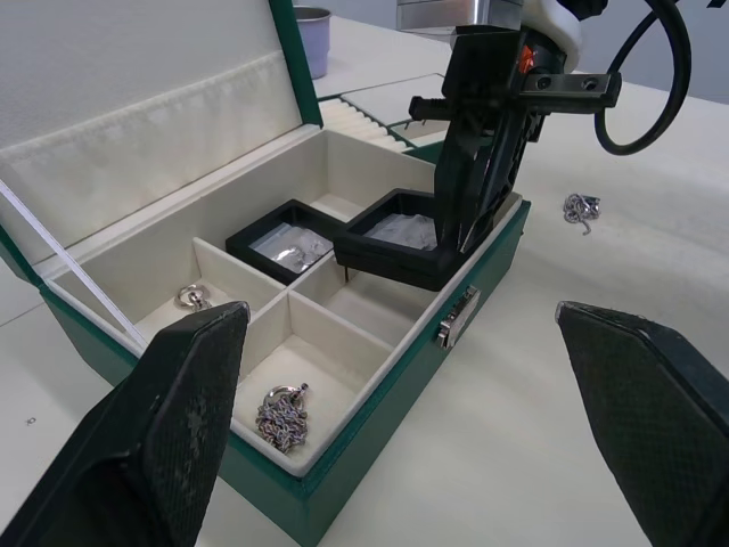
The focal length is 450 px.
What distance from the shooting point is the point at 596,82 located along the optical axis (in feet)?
0.61

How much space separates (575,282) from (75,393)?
31.8 cm

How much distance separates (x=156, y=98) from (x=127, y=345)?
16.6 centimetres

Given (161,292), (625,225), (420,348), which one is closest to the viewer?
(420,348)

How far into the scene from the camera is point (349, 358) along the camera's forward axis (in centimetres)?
23.8

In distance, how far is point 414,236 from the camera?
26.7cm

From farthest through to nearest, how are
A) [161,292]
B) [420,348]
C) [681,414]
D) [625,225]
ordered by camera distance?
[625,225]
[161,292]
[420,348]
[681,414]

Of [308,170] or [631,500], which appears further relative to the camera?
[308,170]

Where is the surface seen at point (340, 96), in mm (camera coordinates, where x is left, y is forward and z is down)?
(30, 536, -209)

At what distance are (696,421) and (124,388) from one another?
0.08 m

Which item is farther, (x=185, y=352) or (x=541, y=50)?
(x=541, y=50)

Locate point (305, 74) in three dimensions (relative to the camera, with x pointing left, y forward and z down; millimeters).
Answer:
(45, 338, -149)

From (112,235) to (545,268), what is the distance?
0.926 feet

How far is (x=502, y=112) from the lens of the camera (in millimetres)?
209

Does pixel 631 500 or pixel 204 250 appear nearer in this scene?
pixel 631 500

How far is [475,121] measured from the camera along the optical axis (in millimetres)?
216

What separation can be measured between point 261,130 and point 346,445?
9.99 inches

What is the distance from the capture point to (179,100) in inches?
11.25

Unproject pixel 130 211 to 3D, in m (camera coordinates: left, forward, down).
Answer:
(0.142, 0.269, -0.036)

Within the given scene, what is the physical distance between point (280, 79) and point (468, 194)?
200 millimetres

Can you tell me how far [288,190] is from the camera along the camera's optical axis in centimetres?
33.7

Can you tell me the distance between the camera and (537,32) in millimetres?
204

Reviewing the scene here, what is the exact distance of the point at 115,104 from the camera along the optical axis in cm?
25.9
